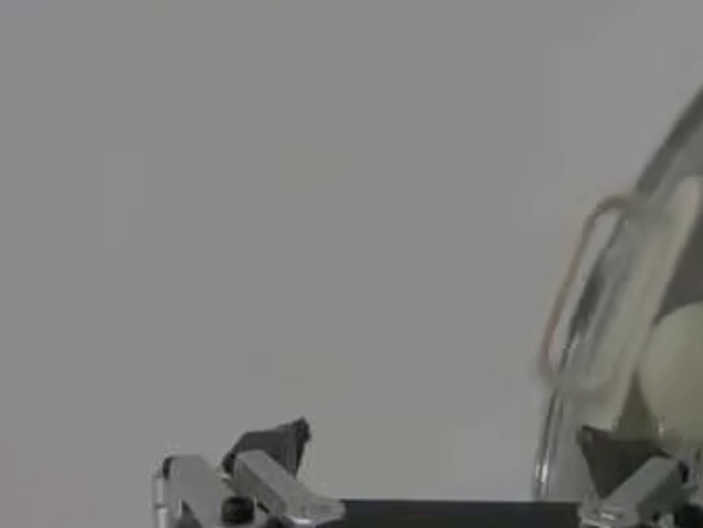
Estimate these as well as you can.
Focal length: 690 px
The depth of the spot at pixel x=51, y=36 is 603 millimeters.
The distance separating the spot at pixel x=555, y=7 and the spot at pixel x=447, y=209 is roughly 193 millimeters.
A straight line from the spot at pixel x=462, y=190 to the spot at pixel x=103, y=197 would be 307 millimeters long.
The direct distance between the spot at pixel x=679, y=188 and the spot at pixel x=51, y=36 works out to 515 millimeters.
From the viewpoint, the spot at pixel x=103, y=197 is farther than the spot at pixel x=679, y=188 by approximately 228 millimeters.
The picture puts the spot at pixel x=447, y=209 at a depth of 586 millimeters.
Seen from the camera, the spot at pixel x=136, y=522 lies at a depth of 622 millimeters.
